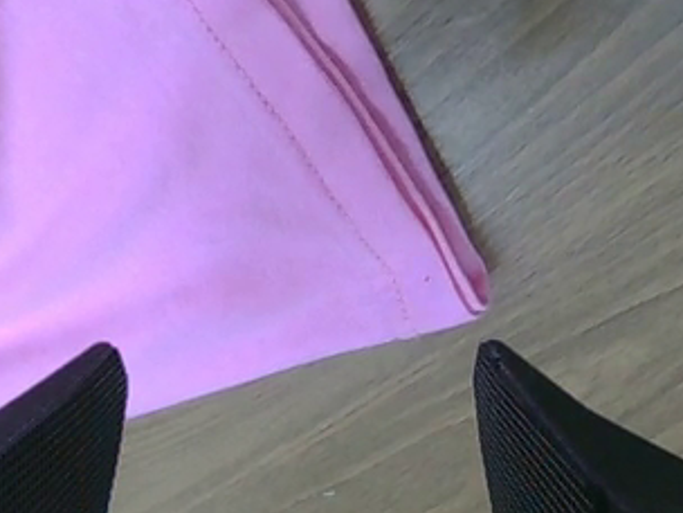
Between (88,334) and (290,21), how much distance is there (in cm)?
11.8

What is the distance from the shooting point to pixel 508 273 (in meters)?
0.220

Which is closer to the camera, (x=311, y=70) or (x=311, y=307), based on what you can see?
(x=311, y=70)

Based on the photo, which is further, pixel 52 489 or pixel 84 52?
pixel 84 52

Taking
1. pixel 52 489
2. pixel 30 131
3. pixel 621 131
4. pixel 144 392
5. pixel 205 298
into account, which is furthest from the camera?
pixel 144 392

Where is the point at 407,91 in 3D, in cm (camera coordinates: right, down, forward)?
(1.5, -3.7, 19.7)

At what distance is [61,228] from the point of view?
0.235m

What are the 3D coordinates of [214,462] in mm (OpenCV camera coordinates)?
(-41, 66, 282)

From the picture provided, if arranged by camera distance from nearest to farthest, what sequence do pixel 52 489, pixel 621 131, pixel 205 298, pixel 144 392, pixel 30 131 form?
1. pixel 52 489
2. pixel 621 131
3. pixel 30 131
4. pixel 205 298
5. pixel 144 392

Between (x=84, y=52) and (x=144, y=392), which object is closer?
(x=84, y=52)

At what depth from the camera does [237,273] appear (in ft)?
0.765

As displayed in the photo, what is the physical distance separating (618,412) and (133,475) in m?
0.157

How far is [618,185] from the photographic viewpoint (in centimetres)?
20.0

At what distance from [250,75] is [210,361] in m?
0.092

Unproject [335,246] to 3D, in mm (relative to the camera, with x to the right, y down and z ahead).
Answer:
(-1, -3, 218)

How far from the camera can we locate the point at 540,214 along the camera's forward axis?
0.209 meters

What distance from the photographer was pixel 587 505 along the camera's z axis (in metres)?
0.085

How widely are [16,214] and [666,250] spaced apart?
0.166m

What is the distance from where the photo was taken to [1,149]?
22.3 cm

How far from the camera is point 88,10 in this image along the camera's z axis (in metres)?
0.196

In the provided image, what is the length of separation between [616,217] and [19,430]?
0.147m

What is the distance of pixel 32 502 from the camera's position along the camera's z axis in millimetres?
105

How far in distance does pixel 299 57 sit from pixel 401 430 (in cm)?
11.8
